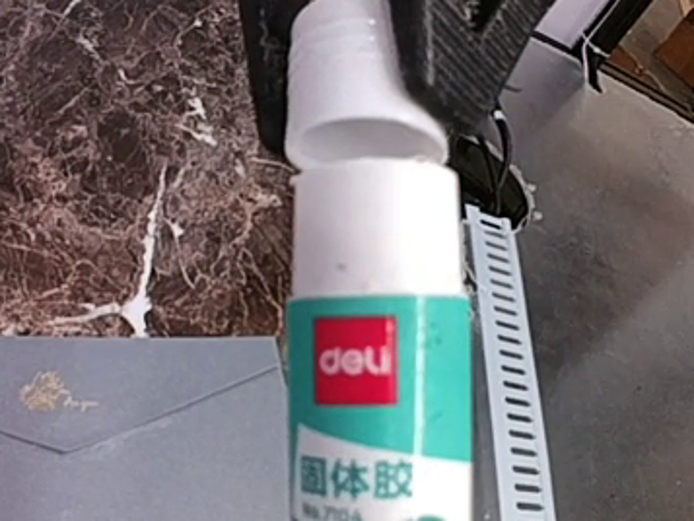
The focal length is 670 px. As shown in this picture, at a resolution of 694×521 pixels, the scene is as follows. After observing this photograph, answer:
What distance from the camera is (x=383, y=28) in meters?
0.088

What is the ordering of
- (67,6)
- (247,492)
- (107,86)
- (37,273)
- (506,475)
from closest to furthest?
(247,492), (37,273), (506,475), (107,86), (67,6)

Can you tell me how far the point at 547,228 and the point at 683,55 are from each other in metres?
3.370

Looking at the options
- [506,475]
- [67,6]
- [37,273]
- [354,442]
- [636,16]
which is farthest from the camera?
[636,16]

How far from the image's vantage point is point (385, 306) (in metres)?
0.074

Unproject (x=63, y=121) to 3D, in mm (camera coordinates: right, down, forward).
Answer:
(-168, -81, 364)

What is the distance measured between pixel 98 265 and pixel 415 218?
279mm

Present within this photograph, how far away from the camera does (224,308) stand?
0.340 m

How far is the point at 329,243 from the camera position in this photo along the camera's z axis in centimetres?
7.8

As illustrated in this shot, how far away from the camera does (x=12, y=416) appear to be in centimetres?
25.5

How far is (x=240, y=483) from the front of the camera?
284 millimetres

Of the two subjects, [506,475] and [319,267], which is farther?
[506,475]

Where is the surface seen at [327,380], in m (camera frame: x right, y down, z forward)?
(-0.002, 0.014, 0.075)

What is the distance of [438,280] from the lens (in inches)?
3.02

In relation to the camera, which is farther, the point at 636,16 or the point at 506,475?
the point at 636,16

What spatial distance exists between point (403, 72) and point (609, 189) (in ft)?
1.791

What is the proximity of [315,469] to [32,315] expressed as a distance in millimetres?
259

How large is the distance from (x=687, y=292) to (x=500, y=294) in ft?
0.737

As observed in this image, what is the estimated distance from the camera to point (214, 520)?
269 mm

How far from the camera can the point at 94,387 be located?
0.281 m

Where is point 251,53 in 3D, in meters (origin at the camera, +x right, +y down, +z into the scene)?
(-0.015, -0.033, 0.103)

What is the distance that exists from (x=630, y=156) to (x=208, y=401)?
519 mm

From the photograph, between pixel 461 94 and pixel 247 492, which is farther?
pixel 247 492
